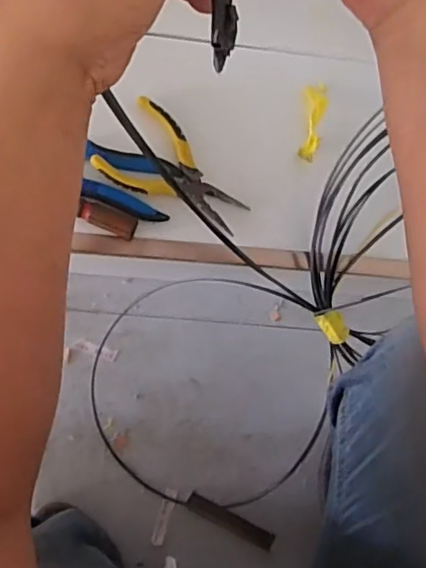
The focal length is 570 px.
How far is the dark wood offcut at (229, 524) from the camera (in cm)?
73.9
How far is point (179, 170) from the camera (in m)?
0.563
